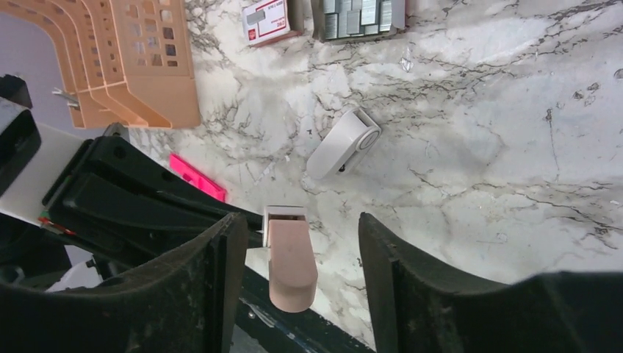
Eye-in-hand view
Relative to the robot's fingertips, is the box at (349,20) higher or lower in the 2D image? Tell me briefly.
In the 2D image, the box at (349,20) appears higher than the robot's fingertips.

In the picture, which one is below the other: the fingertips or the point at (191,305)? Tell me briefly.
In the picture, the point at (191,305) is below the fingertips.

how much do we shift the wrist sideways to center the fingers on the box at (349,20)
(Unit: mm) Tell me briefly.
For the box at (349,20): 34 mm to the right.

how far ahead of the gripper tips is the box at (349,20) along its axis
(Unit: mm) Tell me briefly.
Something like 174 mm.

